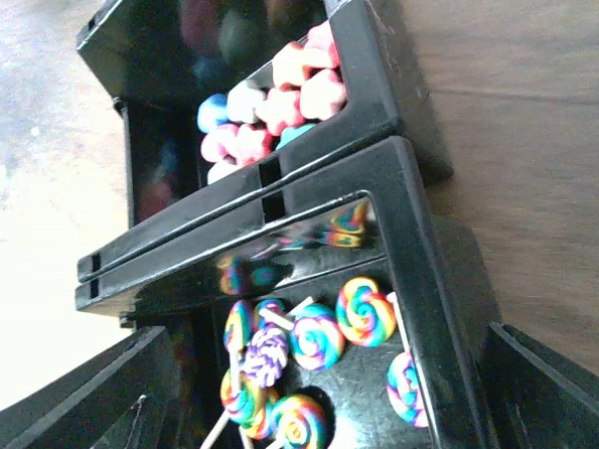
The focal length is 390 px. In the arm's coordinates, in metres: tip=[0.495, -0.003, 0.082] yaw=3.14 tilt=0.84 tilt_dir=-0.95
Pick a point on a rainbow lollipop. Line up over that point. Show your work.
Rainbow lollipop: at (365, 315)
Where the gripper would land: (402, 332)
Gap right in the picture ≈ -0.012 m
Gap up in the picture ≈ 0.006 m
Picture right, in the arm's axes = (cos(yaw), sin(yaw)) = (cos(3.14), sin(3.14)) = (-1.000, 0.002)
Picture up, in the arm's axes = (-sin(yaw), cos(yaw)) = (-0.002, -1.000)
Move = gap right × picture right + gap up × picture up = -0.012 × (-1.000, 0.002) + 0.006 × (-0.002, -1.000) = (0.012, -0.006) m
Goal = tip + move = (0.495, -0.003) + (0.012, -0.006) = (0.507, -0.009) m
Length of the move = √(0.012² + (-0.006)²) = 0.013 m
Lined up to begin with (within 0.02 m)? 0.013 < 0.02, so yes
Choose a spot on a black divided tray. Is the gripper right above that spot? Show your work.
Black divided tray: at (131, 45)
Where the gripper would land: (402, 332)
Gap right in the picture ≈ -0.114 m
Gap up in the picture ≈ 0.129 m
Picture right, in the arm's axes = (cos(yaw), sin(yaw)) = (cos(3.14), sin(3.14)) = (-1.000, 0.002)
Picture up, in the arm's axes = (-sin(yaw), cos(yaw)) = (-0.002, -1.000)
Move = gap right × picture right + gap up × picture up = -0.114 × (-1.000, 0.002) + 0.129 × (-0.002, -1.000) = (0.114, -0.129) m
Goal = tip + move = (0.495, -0.003) + (0.114, -0.129) = (0.609, -0.132) m
Length of the move = √(0.114² + (-0.129)²) = 0.172 m
Lined up (within 0.02 m)? 0.172 ≥ 0.02, so no
